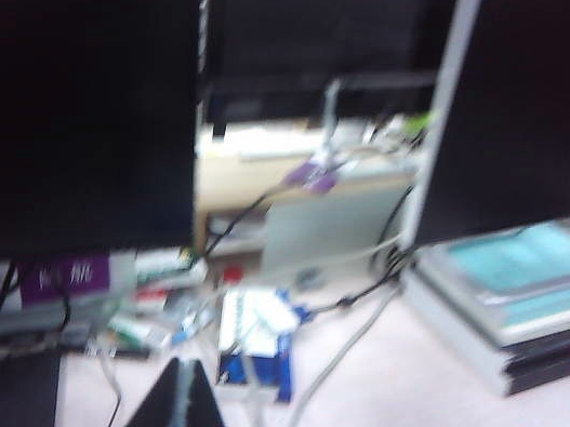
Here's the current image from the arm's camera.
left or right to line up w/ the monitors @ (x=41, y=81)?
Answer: Left.
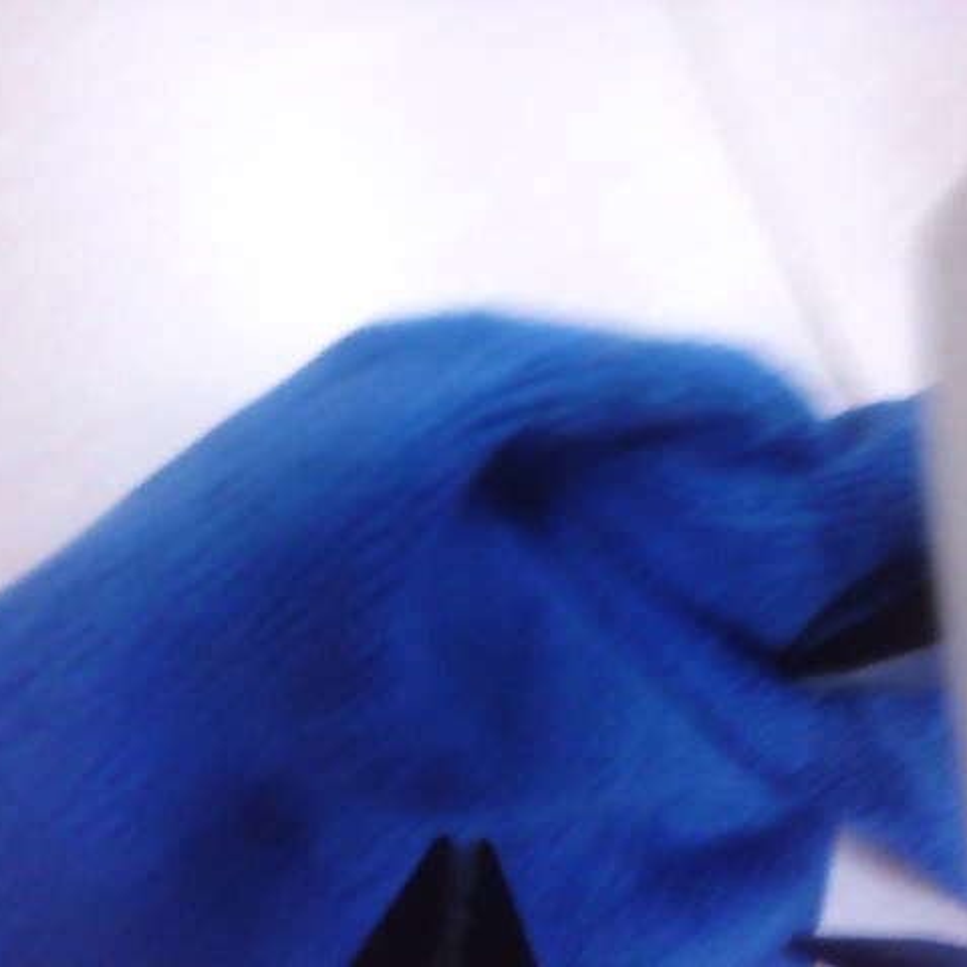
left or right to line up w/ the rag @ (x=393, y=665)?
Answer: Left.
